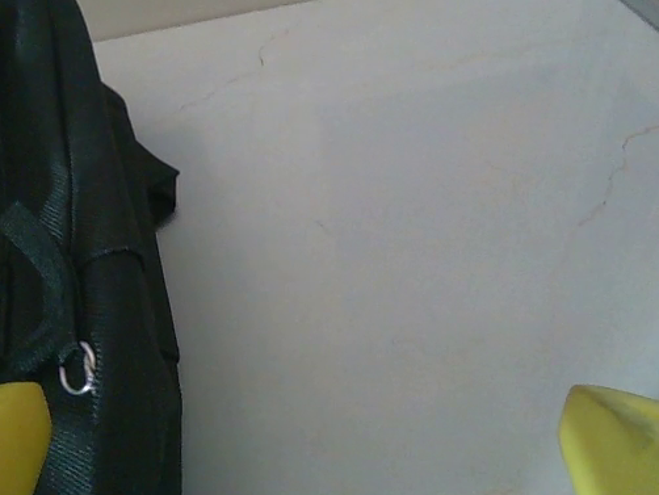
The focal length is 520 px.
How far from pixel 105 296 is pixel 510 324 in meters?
0.145

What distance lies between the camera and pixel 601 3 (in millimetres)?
350

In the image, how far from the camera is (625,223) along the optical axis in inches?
8.92

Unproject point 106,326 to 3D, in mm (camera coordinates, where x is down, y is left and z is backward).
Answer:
(19, 54, -123)

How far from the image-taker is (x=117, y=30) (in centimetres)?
43.2

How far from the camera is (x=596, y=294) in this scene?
0.205 metres

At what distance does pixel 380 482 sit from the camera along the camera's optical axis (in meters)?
0.168

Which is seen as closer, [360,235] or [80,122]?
[80,122]

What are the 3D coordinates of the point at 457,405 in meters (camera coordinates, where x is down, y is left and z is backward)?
(0.054, -0.044, -0.182)

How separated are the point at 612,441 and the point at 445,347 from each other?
0.370ft

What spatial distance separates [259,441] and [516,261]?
125mm

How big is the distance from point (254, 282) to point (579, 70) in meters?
0.227

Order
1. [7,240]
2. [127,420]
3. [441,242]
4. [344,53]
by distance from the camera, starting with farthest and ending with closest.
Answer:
[344,53] → [441,242] → [7,240] → [127,420]

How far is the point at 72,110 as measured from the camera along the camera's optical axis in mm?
172

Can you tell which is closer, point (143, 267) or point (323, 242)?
point (143, 267)

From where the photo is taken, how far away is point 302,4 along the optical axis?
0.397 metres

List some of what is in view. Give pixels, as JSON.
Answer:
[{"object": "zipper ring", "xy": [78, 372]}]

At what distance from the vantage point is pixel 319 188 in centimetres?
26.0
